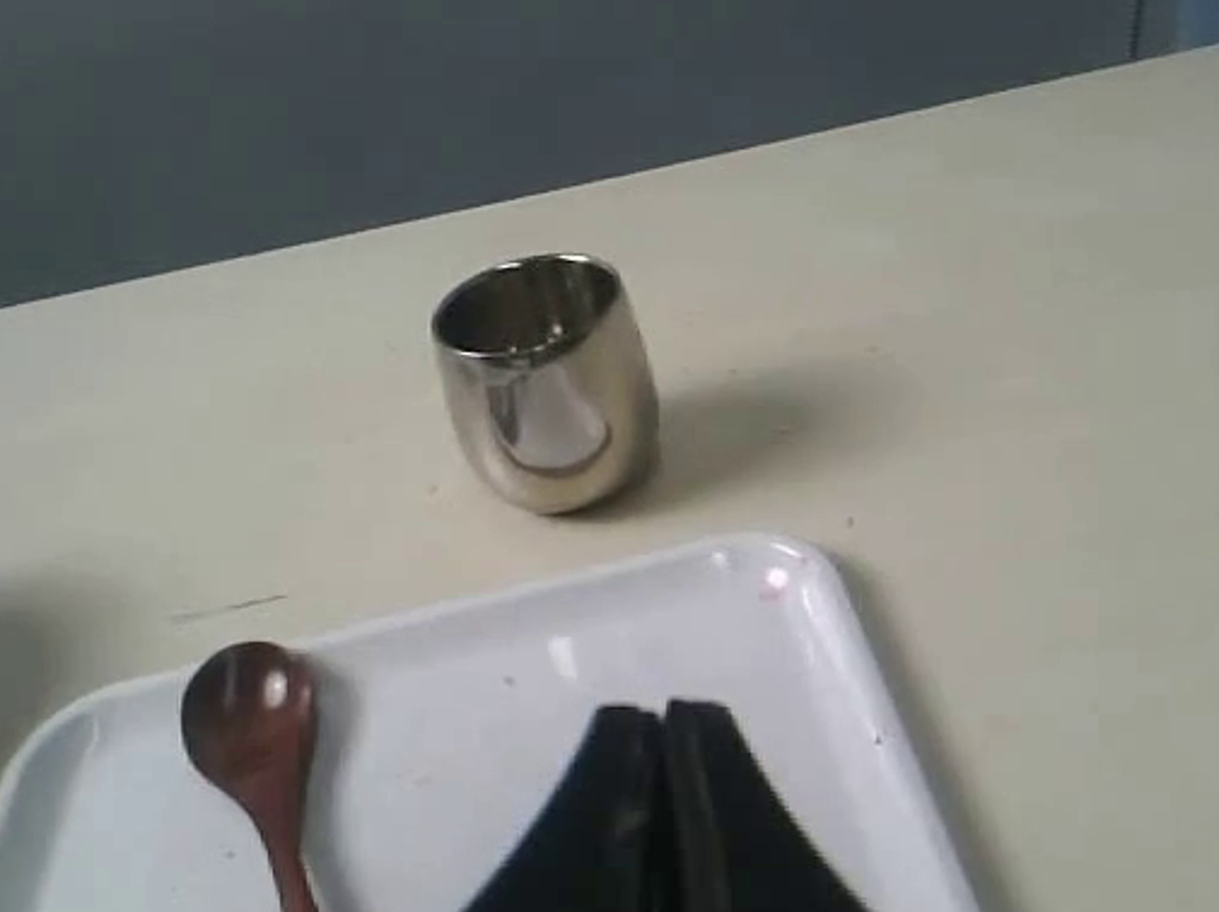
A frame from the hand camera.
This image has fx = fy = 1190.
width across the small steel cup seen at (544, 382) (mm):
70
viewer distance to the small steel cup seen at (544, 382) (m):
0.381
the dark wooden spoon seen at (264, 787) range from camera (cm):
34.0
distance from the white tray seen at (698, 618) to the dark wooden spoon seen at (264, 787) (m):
0.135
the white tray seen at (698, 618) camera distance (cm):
37.0
